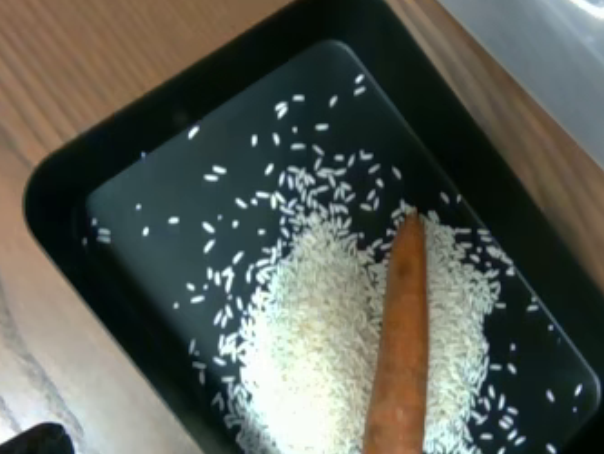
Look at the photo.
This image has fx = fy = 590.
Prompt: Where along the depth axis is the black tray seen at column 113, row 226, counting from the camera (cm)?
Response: 28

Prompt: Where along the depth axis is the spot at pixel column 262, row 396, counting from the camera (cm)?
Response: 28

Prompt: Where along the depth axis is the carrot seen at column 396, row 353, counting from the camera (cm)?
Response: 27

